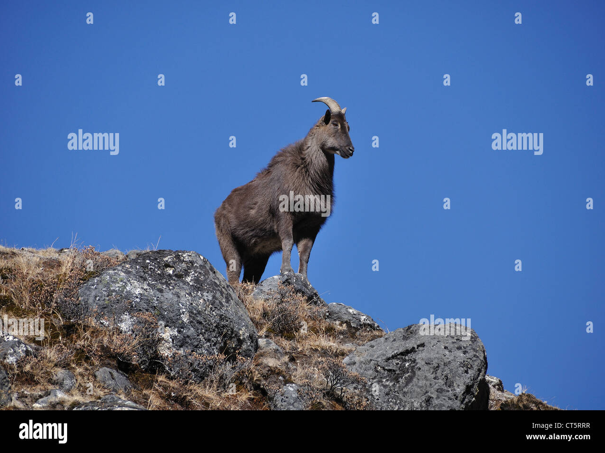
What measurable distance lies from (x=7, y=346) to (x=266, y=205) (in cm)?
739

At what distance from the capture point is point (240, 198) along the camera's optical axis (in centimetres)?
1310

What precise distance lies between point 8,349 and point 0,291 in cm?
162

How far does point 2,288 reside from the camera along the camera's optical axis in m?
6.79

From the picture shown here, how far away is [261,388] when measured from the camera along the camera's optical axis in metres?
6.53

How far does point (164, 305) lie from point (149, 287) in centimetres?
32

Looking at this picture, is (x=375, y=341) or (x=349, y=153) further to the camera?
(x=349, y=153)

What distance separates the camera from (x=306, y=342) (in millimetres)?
8094

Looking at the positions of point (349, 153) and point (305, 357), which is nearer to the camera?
point (305, 357)

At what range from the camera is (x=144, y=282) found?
21.8 ft

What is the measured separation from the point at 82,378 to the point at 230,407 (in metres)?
1.57

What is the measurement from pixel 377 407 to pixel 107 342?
3147 millimetres

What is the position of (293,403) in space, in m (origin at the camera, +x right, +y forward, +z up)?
(-0.10, 6.25, -2.00)

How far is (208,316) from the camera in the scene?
6.66 metres

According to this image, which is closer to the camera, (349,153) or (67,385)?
(67,385)

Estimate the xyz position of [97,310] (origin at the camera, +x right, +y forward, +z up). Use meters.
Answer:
(-2.32, 6.28, -0.96)

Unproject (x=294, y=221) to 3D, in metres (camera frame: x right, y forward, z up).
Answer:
(-0.16, 11.84, 0.10)

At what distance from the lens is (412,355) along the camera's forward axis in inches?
273

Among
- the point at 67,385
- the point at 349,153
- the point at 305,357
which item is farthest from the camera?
the point at 349,153

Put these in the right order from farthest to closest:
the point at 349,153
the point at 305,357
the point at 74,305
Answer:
the point at 349,153
the point at 305,357
the point at 74,305

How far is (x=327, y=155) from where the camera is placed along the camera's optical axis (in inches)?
483

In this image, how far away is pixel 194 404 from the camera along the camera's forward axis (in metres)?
5.88

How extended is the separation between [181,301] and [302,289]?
356 centimetres
